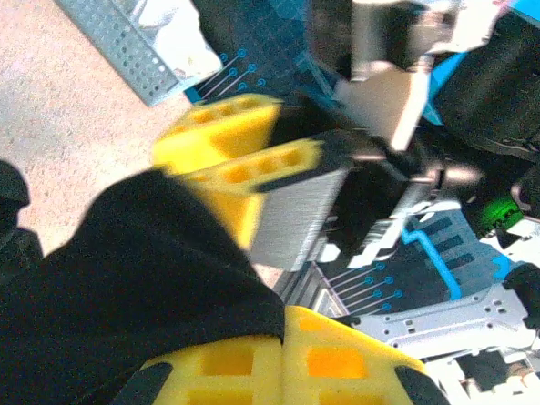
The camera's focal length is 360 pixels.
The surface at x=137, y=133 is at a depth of 0.55 m.
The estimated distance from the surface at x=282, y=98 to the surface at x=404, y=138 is 0.07 m.
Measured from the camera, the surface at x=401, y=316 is 0.44 m away.
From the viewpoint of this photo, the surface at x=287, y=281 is 0.68 m away.
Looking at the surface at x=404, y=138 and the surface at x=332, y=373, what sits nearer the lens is the surface at x=332, y=373.
